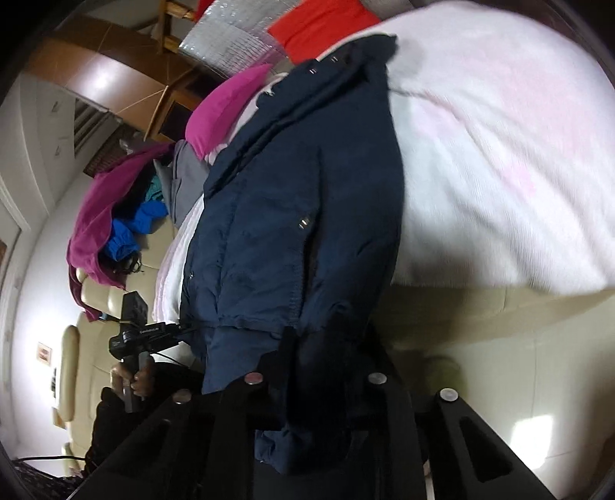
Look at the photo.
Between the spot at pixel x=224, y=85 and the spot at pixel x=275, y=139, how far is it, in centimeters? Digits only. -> 58.8
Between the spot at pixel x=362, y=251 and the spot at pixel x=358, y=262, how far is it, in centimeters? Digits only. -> 0.7
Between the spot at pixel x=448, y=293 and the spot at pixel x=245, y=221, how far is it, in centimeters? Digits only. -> 21.2
